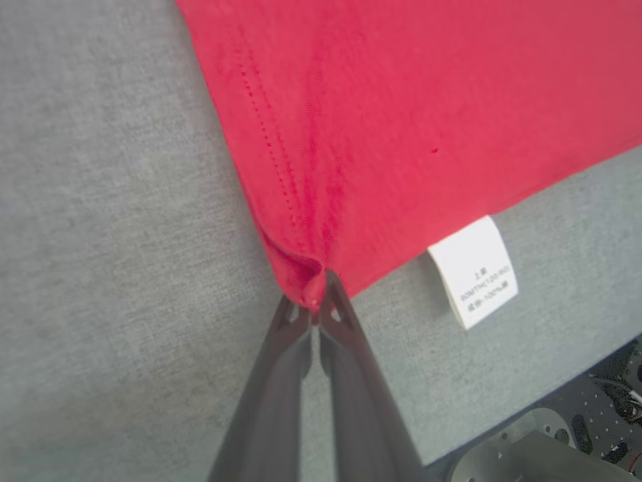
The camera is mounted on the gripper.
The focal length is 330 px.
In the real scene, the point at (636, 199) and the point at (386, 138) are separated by 13.3 centimetres, point to point.
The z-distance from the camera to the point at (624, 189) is 14.7 centimetres.
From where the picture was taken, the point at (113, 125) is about 9.3 centimetres away.
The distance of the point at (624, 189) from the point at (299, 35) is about 15.7 centimetres.
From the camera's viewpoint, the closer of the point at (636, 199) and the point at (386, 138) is the point at (386, 138).
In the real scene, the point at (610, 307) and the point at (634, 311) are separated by 1.7 centimetres, point to point.
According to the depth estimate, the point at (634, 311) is 15.1 centimetres from the camera.
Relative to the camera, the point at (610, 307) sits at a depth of 14.7 centimetres.
